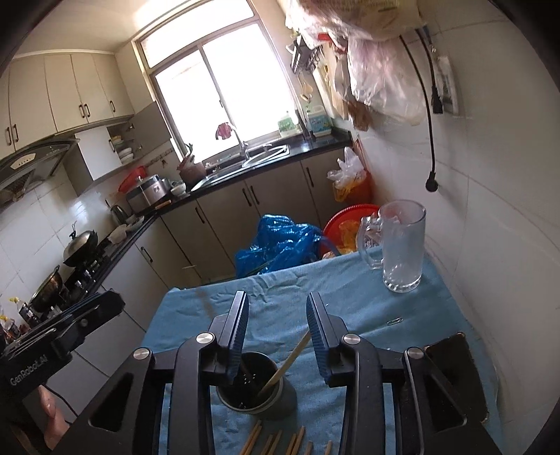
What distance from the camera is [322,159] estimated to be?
119.7 centimetres

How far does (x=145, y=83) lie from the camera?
1.292 metres

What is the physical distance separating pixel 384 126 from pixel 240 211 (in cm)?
103.9

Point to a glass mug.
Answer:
[403,245]

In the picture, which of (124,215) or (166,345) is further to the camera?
(124,215)

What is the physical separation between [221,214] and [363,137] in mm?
1019

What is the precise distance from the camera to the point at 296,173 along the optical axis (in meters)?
1.254

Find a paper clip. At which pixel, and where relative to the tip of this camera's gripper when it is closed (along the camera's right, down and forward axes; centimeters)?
(396, 320), offset (19.9, 9.5, 17.2)

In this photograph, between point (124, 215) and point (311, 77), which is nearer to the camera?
point (311, 77)

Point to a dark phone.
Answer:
(455,371)

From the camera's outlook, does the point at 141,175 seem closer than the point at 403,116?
No

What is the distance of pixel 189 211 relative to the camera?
1.424 metres

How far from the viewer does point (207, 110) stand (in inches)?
62.25

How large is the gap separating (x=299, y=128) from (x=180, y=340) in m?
1.673

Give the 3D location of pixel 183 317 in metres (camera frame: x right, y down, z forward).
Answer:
(-0.234, 0.193, 0.485)

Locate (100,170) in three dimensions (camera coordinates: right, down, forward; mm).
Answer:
(-1309, -532, 1134)

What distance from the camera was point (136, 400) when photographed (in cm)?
4.2

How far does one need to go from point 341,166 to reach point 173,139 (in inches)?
61.18

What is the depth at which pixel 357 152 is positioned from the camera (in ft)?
3.481

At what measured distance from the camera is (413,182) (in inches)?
21.96

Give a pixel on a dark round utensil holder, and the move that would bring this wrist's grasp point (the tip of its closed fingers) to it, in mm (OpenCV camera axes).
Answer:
[250,389], offset (-33, 151, 97)
